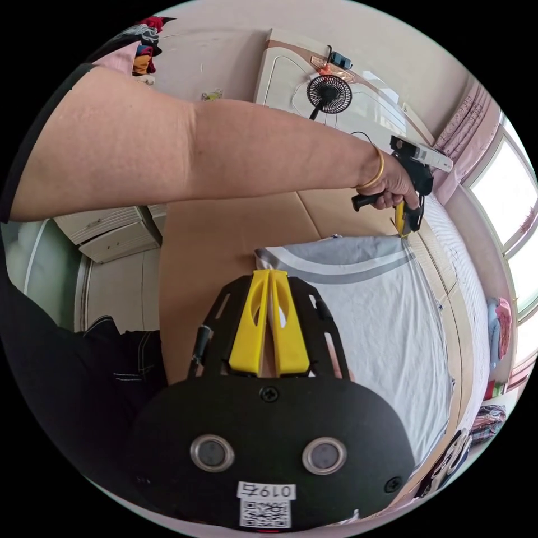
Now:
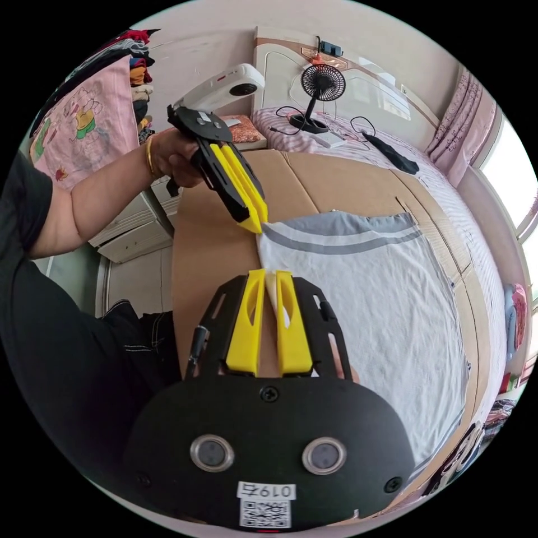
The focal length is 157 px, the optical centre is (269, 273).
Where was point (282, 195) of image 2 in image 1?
[282, 213]
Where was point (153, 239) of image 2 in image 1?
[137, 240]
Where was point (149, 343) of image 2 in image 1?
[136, 370]
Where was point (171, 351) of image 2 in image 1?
[160, 378]
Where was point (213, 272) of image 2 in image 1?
[206, 300]
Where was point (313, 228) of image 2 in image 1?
[316, 255]
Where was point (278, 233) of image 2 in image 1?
[279, 259]
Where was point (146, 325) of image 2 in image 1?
[130, 347]
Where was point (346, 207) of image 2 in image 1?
[345, 229]
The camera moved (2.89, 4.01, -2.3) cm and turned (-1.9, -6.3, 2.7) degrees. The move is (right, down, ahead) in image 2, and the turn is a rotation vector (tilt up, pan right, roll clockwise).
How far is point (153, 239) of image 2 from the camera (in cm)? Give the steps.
Match in image 1: (137, 240)
Lens distortion: too large to triangulate
Depth by eye: about 102.2 cm
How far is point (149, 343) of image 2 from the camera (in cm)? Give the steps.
Match in image 1: (136, 370)
Lens distortion: too large to triangulate
Depth by eye: about 25.5 cm
